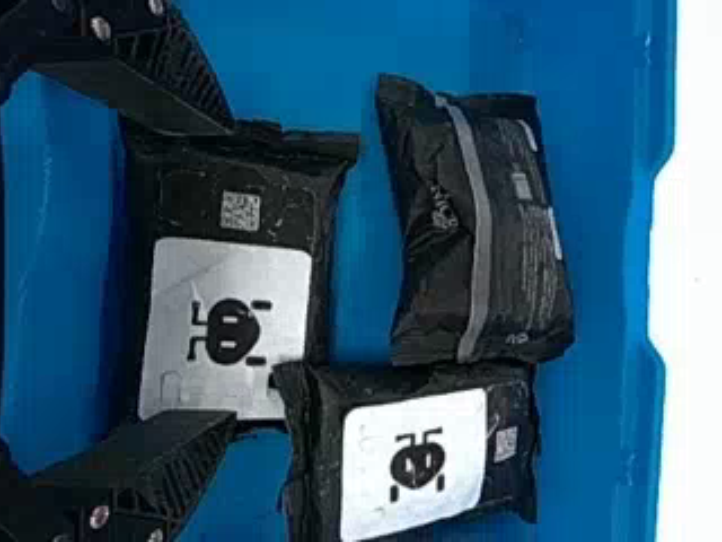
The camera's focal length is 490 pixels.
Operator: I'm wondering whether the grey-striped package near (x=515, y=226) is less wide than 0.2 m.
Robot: yes
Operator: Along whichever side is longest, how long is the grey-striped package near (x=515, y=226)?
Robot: roughly 13.1 cm
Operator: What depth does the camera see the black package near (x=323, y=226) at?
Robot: roughly 19.9 cm
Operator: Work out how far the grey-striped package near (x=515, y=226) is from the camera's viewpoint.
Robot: roughly 21.6 cm
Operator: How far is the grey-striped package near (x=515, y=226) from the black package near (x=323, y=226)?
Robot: roughly 8.3 cm
